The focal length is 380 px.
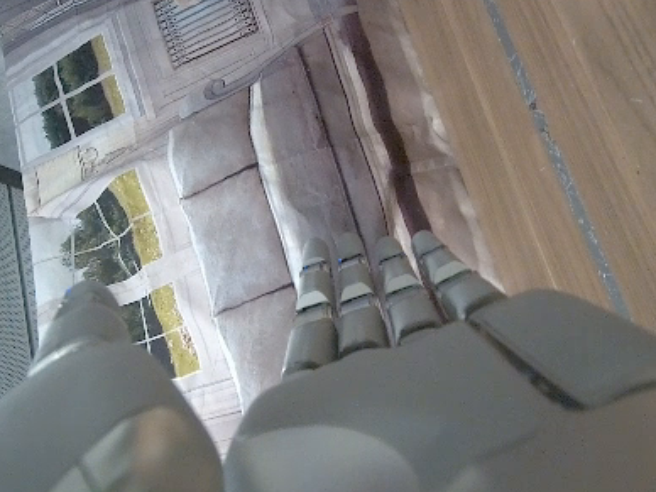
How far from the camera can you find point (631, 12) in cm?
22.3

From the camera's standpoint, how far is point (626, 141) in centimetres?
25.3

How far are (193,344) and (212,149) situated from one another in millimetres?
299

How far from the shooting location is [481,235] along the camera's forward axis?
1.941 feet

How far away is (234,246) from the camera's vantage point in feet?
2.010

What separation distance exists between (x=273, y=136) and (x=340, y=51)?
180 millimetres

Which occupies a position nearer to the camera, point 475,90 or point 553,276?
point 553,276

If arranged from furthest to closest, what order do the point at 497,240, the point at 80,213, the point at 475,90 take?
the point at 80,213 → the point at 497,240 → the point at 475,90

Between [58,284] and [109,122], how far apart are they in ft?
1.023

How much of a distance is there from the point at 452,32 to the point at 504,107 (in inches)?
5.65

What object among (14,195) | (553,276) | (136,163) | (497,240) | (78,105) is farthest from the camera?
(14,195)

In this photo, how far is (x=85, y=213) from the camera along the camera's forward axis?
71.6 centimetres

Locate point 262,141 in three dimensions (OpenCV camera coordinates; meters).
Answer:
(-0.105, -0.154, 0.614)

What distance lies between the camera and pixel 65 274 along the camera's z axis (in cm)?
72.5

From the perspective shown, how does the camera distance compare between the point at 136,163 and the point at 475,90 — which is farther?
the point at 136,163

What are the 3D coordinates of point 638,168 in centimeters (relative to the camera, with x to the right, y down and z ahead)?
(20.0, -4.6, 24.9)

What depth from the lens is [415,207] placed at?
0.607 meters

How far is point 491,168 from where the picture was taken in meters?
0.488

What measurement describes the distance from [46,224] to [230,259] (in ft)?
1.417

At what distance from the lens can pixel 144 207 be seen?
2.129 ft

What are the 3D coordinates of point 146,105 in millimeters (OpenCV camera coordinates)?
(-363, -256, 759)

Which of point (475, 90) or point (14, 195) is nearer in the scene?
point (475, 90)

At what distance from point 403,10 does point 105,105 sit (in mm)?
602
